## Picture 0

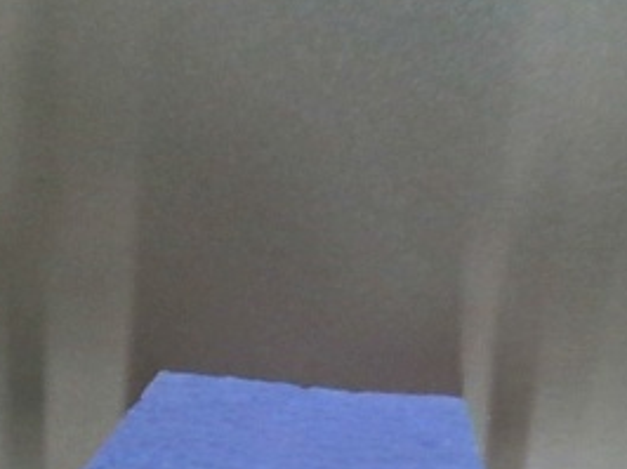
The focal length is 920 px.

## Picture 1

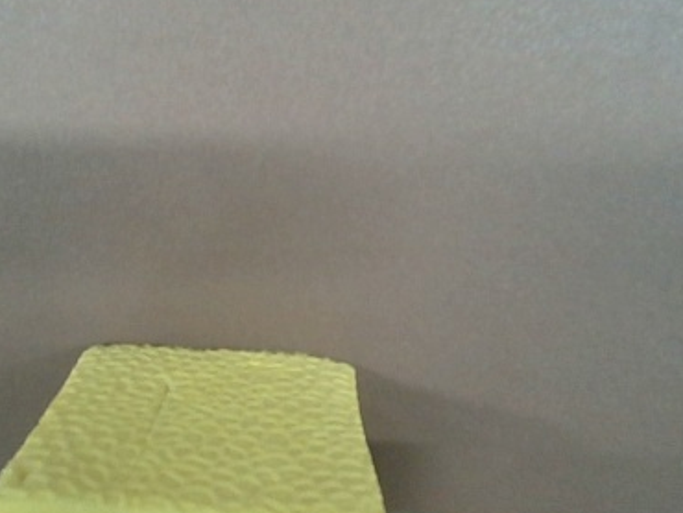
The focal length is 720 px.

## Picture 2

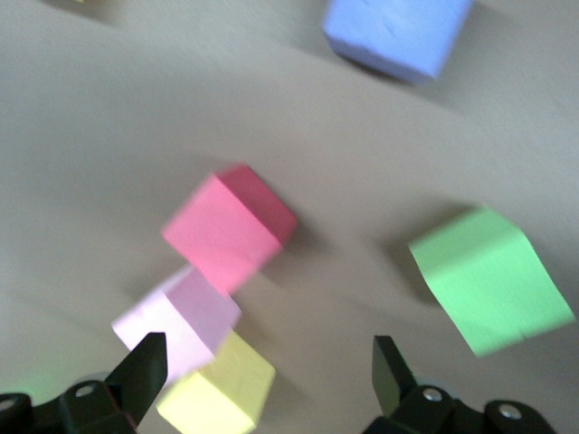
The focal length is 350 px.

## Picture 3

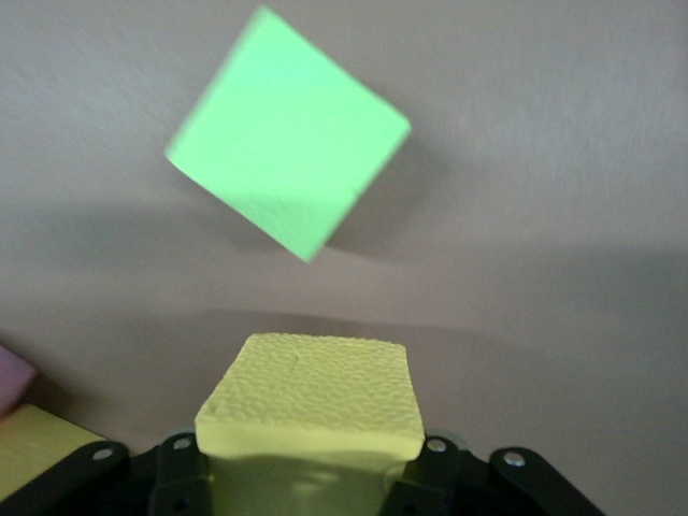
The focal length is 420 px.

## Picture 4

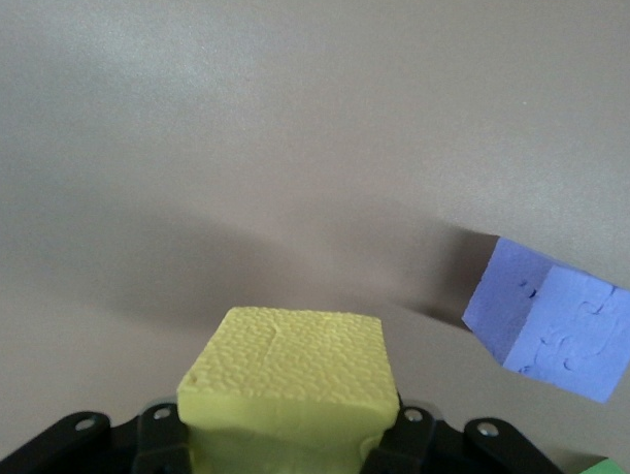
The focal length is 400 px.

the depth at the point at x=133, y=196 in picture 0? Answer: 17.3 centimeters
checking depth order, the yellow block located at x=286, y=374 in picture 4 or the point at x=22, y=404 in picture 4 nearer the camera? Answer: The yellow block located at x=286, y=374 in picture 4
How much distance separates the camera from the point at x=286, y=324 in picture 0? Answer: 17.5 centimeters
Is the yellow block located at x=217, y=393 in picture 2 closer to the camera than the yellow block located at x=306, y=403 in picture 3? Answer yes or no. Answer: No
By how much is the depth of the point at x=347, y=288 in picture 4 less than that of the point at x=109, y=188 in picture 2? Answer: 4.3 centimeters
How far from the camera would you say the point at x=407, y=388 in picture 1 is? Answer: 15.9 centimeters
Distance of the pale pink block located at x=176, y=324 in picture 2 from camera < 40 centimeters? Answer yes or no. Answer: Yes
